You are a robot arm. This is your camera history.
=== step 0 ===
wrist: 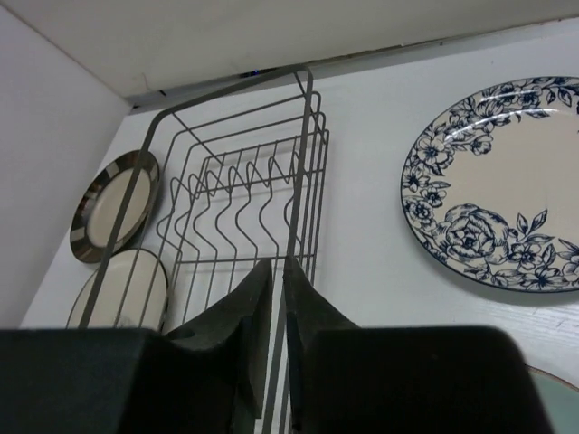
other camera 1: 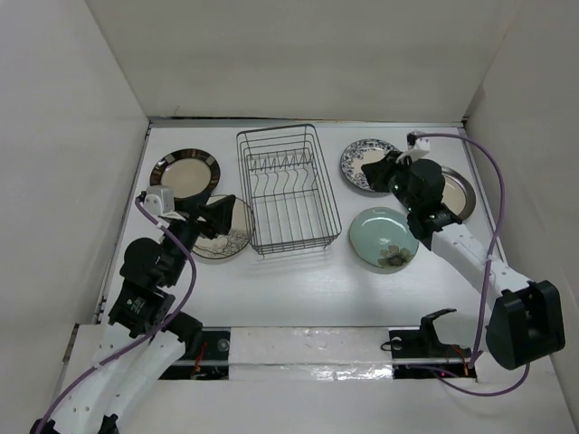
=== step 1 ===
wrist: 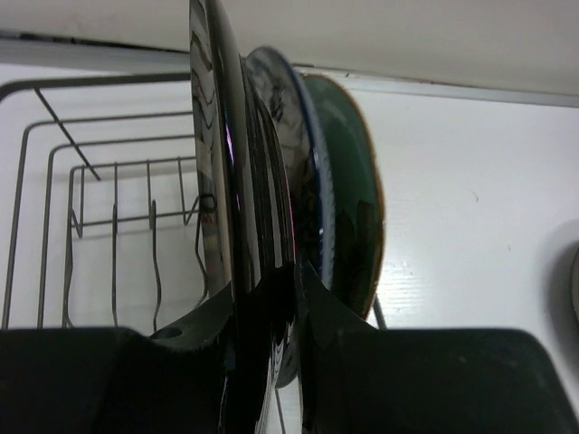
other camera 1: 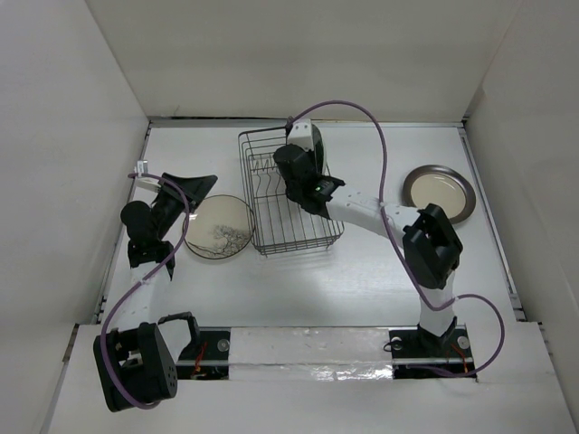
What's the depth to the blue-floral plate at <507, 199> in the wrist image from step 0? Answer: Around 329 millimeters.
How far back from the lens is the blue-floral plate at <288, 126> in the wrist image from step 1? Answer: Around 166 millimeters.
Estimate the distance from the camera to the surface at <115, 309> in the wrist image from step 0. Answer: Around 528 millimeters.
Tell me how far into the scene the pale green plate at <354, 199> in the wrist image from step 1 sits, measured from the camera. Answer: Around 181 millimeters.
